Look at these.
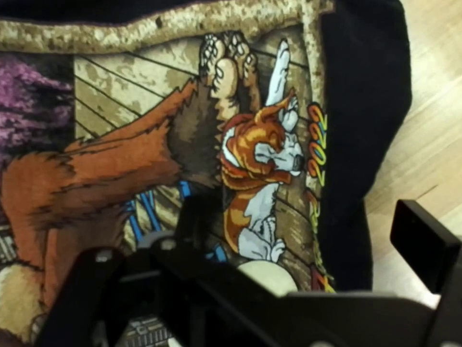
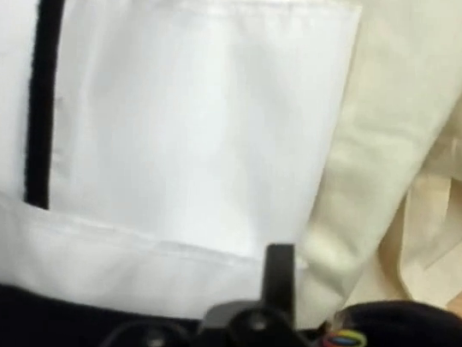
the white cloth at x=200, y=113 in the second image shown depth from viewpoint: 274 millimetres
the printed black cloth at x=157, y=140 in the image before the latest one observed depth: 166 millimetres
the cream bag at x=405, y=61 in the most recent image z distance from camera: 288 millimetres
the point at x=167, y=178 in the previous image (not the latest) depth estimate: 167 millimetres
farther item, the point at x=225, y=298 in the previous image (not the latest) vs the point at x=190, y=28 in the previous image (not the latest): the point at x=190, y=28 in the previous image (not the latest)
